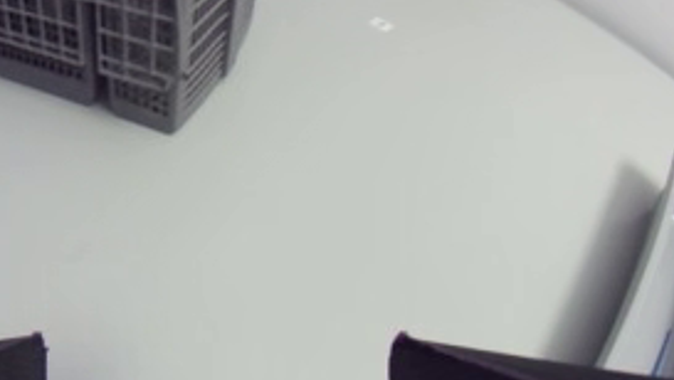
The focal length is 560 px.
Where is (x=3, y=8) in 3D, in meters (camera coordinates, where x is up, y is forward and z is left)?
(0.116, 0.290, 0.200)

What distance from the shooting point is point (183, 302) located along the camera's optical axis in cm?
28.0

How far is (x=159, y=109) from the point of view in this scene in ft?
1.106

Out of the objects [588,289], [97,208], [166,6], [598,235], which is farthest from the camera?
[598,235]

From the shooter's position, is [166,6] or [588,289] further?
[588,289]

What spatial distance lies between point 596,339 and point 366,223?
0.566 ft

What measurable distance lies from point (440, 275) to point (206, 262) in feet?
0.455

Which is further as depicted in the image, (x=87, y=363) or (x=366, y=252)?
(x=366, y=252)

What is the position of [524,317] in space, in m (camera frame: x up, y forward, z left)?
(-0.076, 0.329, -0.118)

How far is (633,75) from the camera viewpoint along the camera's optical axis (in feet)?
1.862

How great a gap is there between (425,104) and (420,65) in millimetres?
50

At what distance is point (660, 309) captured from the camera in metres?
0.361

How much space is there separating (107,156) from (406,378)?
0.280 m

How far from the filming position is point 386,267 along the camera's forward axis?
326mm

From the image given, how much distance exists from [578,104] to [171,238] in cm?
39.0

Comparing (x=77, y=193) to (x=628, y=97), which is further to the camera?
(x=628, y=97)

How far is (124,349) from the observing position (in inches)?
10.03

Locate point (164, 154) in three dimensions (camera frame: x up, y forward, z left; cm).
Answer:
(2.3, 33.7, 10.7)

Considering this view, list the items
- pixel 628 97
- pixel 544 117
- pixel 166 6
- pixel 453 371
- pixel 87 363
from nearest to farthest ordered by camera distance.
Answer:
pixel 453 371 < pixel 87 363 < pixel 166 6 < pixel 544 117 < pixel 628 97

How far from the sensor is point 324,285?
30.8cm

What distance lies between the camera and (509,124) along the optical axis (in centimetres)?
44.1

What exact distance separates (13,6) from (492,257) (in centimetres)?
34.0

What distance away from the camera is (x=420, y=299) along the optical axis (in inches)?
12.51
